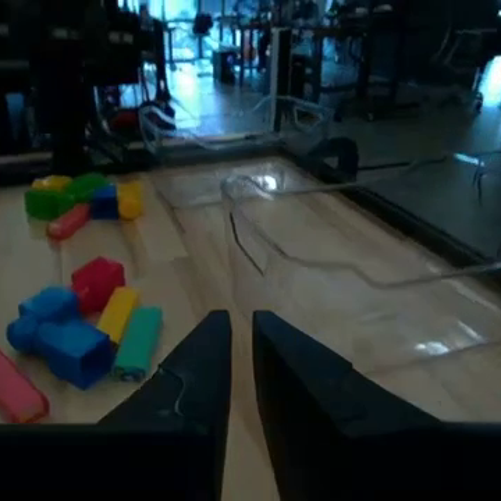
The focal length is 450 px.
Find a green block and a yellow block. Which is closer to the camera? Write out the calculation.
Green block: at (132, 363), depth ~ 32.6 cm
Yellow block: at (123, 299), depth ~ 39.5 cm
Depths: 32.6 < 39.5
Closer: green block
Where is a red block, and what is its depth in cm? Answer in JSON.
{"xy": [9, 388], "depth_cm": 30.7}
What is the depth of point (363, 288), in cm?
42.7
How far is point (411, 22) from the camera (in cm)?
447.9
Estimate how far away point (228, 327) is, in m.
0.10
